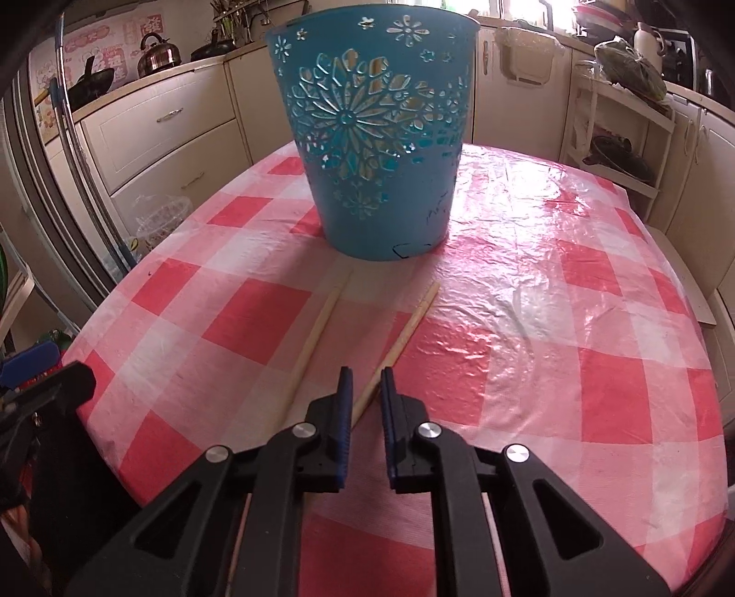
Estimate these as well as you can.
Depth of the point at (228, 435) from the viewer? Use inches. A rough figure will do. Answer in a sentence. Looking through the camera, the point at (228, 435) is about 4 inches away.
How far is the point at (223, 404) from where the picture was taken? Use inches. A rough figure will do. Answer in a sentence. The point at (223, 404) lies at roughly 5 inches from the camera.
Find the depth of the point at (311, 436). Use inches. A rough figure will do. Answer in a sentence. The range from the camera to the point at (311, 436) is 3 inches.
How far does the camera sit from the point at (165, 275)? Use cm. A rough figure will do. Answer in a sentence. Along the camera's viewing axis, the point at (165, 275) is 20 centimetres out.
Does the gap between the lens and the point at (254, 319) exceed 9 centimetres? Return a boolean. True
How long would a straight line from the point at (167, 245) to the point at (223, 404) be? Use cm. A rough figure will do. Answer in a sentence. As the crow flies, the point at (167, 245) to the point at (223, 404) is 20 centimetres.
